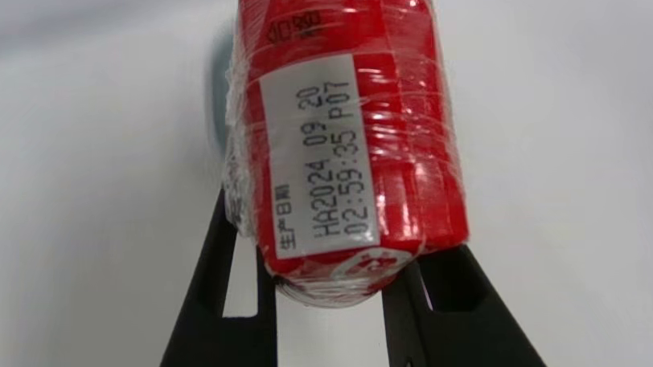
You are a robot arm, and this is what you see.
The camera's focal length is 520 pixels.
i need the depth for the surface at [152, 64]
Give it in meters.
0.365
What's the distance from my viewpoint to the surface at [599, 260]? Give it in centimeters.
28.7
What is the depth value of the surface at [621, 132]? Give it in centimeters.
33.4
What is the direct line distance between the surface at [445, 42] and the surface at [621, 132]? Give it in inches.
5.0
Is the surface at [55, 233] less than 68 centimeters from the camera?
yes
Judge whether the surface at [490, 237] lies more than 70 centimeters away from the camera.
no
